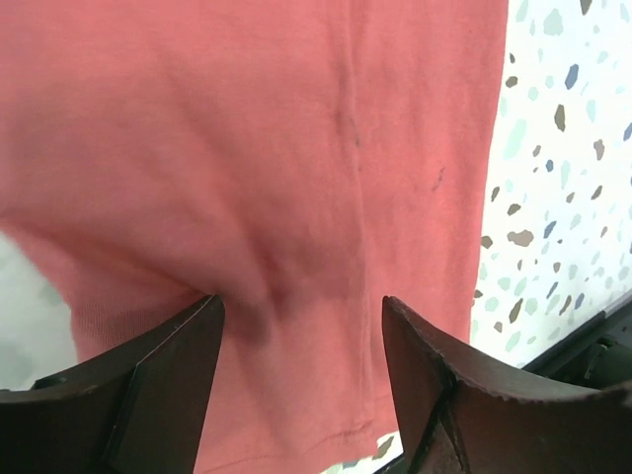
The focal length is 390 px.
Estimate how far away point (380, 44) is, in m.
0.17
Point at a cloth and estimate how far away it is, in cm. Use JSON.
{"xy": [277, 157], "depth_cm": 16.0}
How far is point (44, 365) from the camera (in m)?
0.14
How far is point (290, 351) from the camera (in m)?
0.19
